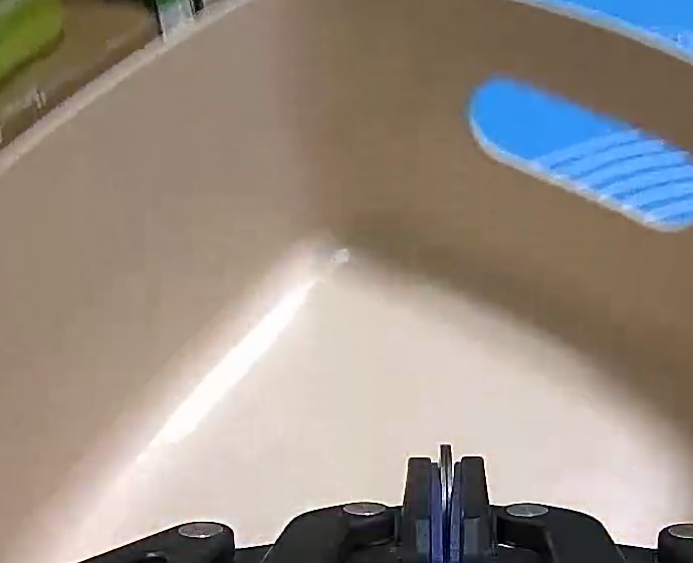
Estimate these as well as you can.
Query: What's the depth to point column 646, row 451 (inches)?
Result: 9.5
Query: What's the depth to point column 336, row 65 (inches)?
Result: 9.6
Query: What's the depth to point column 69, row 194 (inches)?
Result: 7.7
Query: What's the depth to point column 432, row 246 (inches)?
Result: 11.0
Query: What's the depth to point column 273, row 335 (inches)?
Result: 11.1
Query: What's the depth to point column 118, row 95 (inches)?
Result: 7.7
